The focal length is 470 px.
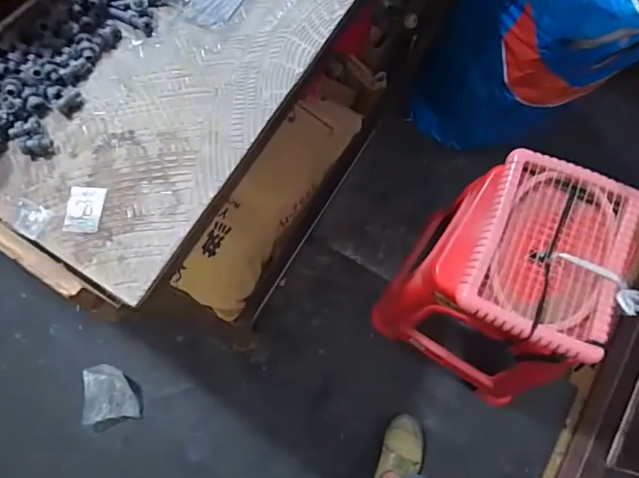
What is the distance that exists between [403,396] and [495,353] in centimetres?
24.3

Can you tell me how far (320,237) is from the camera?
129.1 centimetres

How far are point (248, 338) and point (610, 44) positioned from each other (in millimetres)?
1004

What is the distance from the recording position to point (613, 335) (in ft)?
4.005

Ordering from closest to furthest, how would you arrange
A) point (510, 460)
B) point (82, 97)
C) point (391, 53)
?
point (82, 97), point (510, 460), point (391, 53)

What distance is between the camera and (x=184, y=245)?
56.8cm

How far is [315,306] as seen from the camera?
4.111ft

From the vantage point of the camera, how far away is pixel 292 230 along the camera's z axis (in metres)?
1.208

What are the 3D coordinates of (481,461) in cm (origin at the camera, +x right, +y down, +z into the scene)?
(36.8, 50.5, 111.6)

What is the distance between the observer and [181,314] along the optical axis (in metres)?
1.242

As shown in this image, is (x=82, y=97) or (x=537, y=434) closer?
(x=82, y=97)

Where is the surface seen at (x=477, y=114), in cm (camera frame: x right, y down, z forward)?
(42.4, -33.7, 126.4)

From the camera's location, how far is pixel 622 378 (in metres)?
1.118

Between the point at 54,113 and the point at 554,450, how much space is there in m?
1.227

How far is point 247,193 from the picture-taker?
115.7 cm

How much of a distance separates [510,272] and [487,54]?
0.537m

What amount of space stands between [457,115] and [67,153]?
1013mm

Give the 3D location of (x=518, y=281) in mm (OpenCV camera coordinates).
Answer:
(331, 70, 802)

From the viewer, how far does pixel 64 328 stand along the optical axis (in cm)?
126.9

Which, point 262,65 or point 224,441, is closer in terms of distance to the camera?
point 262,65

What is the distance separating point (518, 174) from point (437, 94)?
0.545m

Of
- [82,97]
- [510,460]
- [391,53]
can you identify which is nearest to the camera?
[82,97]
